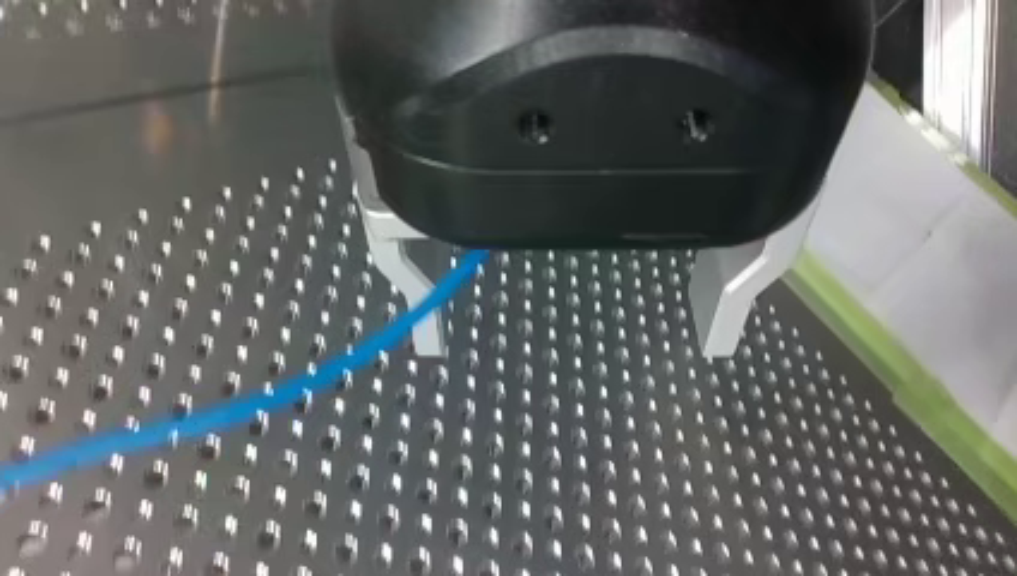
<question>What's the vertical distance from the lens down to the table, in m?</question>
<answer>0.27 m.</answer>
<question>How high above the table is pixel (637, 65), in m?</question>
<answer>0.24 m.</answer>
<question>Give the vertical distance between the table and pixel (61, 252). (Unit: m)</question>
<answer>0.00 m.</answer>
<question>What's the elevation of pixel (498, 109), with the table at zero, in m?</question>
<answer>0.23 m.</answer>
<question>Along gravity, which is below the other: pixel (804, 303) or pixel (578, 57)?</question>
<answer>Pixel (804, 303).</answer>
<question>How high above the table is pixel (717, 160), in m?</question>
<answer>0.23 m.</answer>
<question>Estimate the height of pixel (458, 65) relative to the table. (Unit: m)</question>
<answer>0.23 m.</answer>
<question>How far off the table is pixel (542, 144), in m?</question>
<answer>0.22 m.</answer>
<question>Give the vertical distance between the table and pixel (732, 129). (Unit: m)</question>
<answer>0.23 m.</answer>
